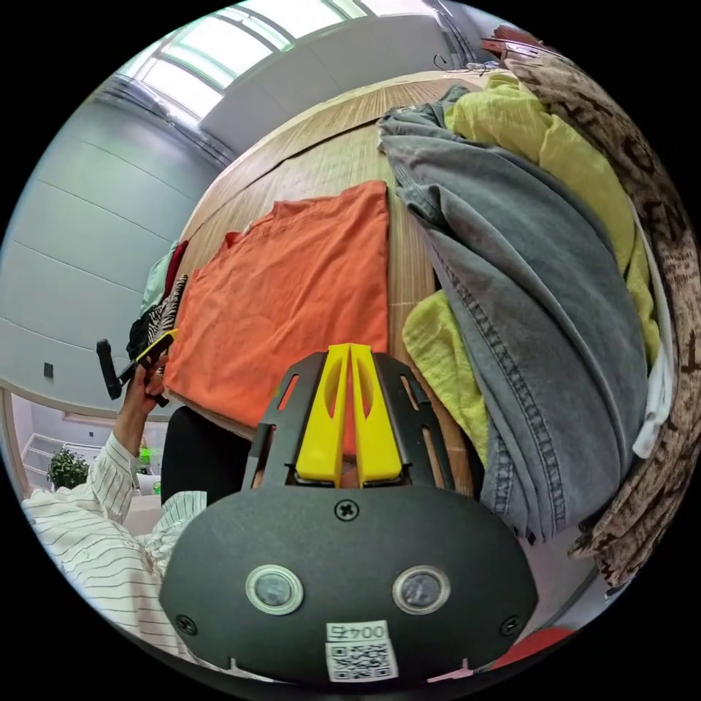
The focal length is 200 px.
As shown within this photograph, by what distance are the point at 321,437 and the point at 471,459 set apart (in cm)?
14.3

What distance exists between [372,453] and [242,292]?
1.207 ft

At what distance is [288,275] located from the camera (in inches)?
10.91

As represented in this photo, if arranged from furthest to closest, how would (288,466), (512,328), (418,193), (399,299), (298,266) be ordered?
(298,266) → (399,299) → (418,193) → (512,328) → (288,466)

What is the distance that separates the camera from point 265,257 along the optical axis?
322 millimetres

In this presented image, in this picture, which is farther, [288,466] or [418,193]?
[418,193]

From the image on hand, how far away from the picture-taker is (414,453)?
6.3 cm

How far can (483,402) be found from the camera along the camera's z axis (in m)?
0.14

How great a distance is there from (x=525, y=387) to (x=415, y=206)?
0.17 m

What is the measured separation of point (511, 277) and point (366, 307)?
0.459ft

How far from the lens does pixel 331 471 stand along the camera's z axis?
0.192ft

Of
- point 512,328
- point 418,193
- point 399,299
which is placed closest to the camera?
point 512,328

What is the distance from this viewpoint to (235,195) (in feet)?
1.80

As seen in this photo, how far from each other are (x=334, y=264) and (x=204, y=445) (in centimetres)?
47.2

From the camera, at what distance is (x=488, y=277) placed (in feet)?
0.39

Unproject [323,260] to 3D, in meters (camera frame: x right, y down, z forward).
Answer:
(-0.038, -0.125, 0.251)

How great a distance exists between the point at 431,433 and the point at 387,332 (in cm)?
14.1

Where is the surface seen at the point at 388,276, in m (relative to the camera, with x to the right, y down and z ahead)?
(0.042, -0.089, 0.219)

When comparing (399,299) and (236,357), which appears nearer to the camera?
(399,299)

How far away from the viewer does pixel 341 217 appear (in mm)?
258

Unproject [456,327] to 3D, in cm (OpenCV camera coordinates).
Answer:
(9.0, -2.3, 16.0)

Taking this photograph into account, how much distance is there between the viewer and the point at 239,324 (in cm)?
31.0

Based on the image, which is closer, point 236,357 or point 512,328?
point 512,328
